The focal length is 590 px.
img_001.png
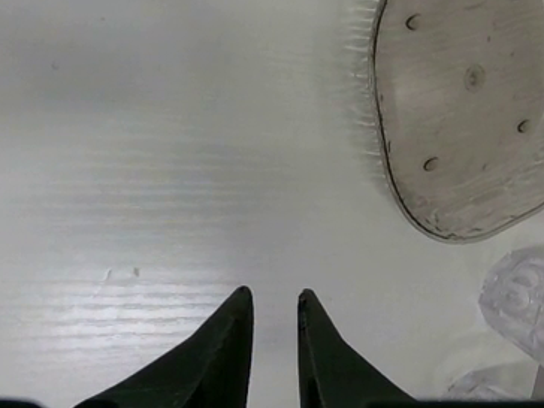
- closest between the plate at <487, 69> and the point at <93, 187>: the point at <93, 187>
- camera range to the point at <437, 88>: 267 mm
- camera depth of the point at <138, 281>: 225 mm
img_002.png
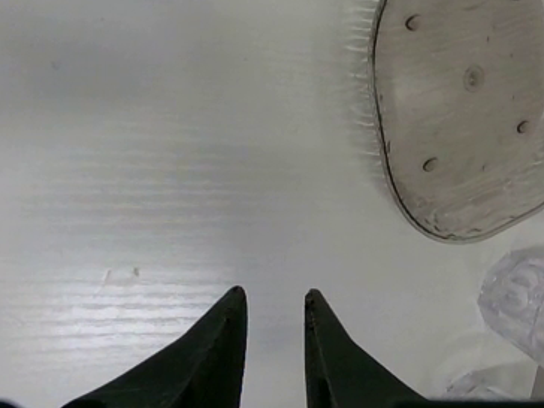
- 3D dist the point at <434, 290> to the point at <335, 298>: 61 mm
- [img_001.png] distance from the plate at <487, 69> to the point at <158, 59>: 159 mm
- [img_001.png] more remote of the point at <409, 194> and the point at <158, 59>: the point at <409, 194>
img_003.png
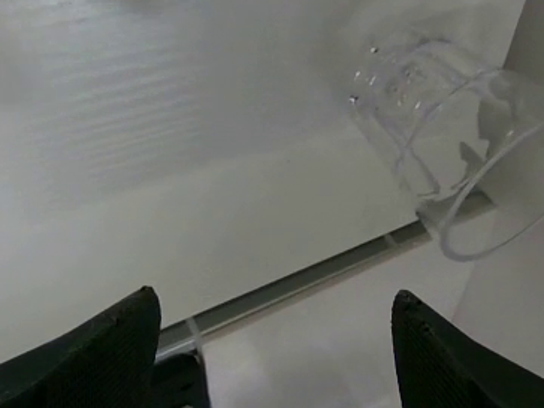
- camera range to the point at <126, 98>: 181 mm
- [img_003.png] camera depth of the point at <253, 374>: 338 mm
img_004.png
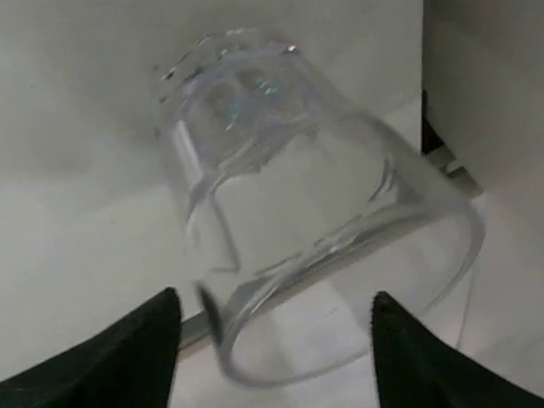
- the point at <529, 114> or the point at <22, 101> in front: the point at <22, 101>
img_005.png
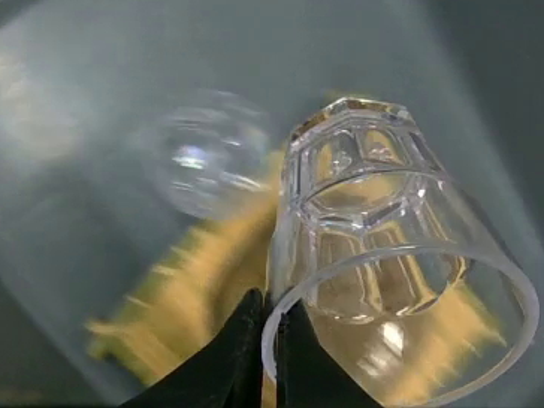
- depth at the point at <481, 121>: 409 mm
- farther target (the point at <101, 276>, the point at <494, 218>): the point at <494, 218>
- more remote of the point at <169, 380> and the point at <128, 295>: the point at <128, 295>
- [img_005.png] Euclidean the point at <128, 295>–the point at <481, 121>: 265 mm
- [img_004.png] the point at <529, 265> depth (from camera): 248 mm
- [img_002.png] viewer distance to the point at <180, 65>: 214 mm
